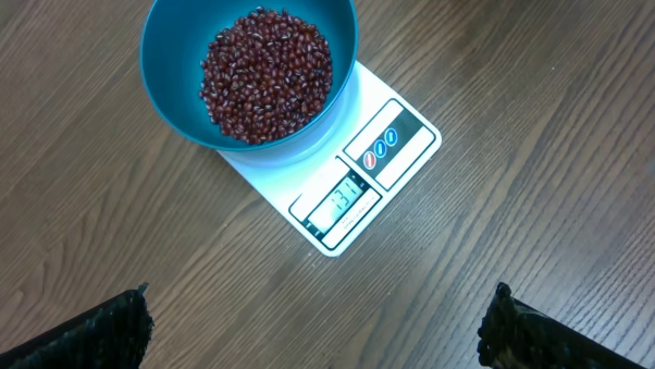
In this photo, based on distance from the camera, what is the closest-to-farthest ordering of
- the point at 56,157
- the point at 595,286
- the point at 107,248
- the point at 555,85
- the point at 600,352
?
the point at 600,352 < the point at 595,286 < the point at 555,85 < the point at 107,248 < the point at 56,157

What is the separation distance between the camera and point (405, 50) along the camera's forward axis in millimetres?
352

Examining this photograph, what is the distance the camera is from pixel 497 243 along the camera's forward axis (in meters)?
0.315

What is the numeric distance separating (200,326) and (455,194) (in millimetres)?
270

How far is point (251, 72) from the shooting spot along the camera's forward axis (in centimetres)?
30.5

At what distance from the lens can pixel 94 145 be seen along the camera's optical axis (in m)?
0.378

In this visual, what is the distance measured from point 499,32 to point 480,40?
0.81 inches

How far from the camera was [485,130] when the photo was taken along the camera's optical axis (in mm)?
331

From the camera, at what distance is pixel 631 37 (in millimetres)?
328

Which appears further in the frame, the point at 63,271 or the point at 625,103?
the point at 63,271

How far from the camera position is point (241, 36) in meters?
0.313

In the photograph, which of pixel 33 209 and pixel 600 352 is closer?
pixel 600 352

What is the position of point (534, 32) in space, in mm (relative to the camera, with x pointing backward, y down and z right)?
(-339, -146, 199)

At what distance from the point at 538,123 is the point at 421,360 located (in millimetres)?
239

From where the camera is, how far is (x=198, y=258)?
345 mm

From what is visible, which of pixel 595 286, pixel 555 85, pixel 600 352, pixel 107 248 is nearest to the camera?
pixel 600 352

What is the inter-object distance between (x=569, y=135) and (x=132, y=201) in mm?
430

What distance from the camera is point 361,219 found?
31.8 centimetres

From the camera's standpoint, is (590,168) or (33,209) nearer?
(590,168)

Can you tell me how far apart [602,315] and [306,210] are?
0.872ft

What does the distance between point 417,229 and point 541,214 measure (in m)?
0.109

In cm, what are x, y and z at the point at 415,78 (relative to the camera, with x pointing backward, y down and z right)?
(-34.6, -10.3, 8.5)

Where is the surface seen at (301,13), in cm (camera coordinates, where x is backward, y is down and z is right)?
(-32.0, -15.5, -2.3)
